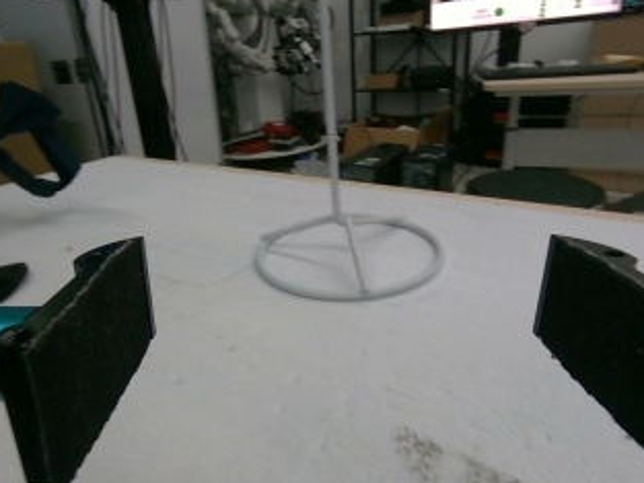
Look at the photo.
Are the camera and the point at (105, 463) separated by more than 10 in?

No.

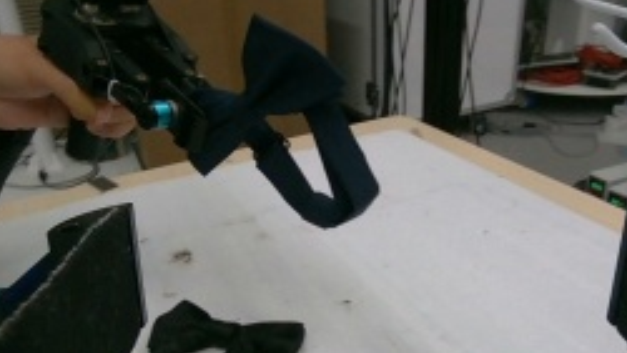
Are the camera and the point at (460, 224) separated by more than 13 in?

Yes.

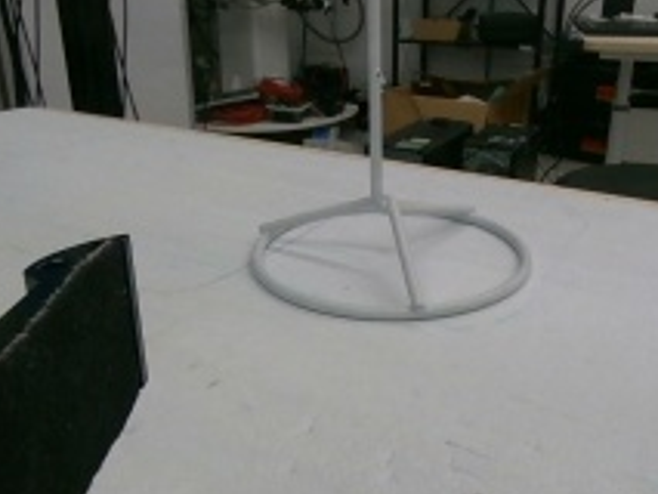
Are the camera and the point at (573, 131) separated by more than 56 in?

Yes.

